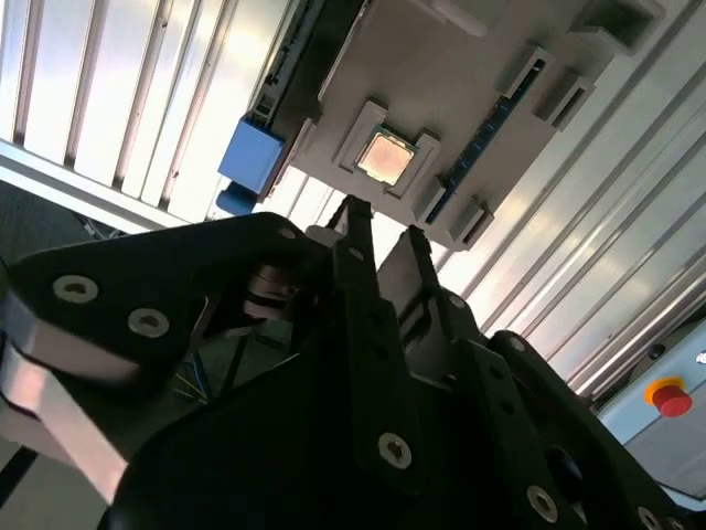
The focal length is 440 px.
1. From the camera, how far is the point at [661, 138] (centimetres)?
33.7 centimetres
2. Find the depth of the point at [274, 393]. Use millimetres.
75 millimetres
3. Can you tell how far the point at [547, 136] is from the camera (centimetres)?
33.2 centimetres
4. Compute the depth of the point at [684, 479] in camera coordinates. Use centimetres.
49.1 centimetres
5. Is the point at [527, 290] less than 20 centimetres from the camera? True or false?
False
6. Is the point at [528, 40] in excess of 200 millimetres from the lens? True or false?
True
